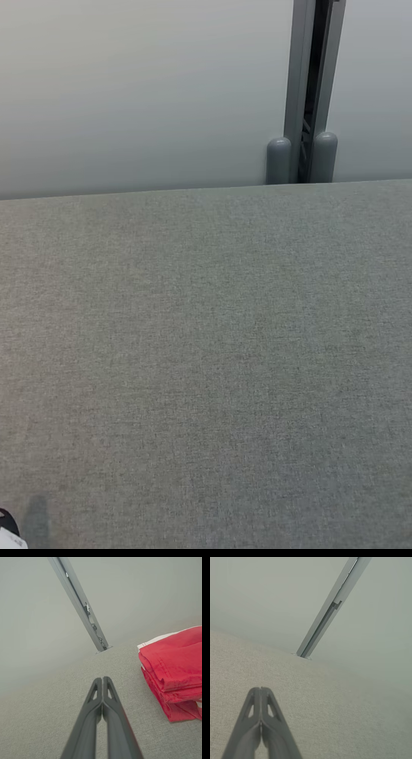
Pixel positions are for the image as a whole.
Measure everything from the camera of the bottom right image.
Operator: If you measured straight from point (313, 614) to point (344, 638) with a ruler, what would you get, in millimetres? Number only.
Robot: 195
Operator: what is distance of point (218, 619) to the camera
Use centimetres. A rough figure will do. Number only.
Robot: 67
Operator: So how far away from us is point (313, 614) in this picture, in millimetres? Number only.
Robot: 788
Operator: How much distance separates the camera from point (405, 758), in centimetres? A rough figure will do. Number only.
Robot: 36
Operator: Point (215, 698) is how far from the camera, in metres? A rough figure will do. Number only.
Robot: 0.24
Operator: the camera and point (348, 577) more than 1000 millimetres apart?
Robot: no
